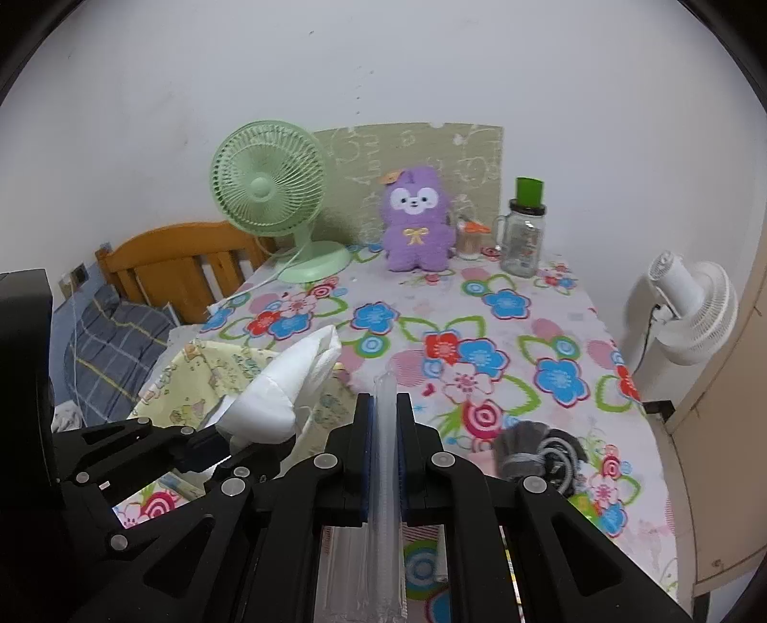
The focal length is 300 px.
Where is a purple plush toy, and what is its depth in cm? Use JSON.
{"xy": [413, 208], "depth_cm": 52.3}
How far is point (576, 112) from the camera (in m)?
0.39
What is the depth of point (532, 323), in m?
0.41
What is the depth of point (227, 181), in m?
0.41
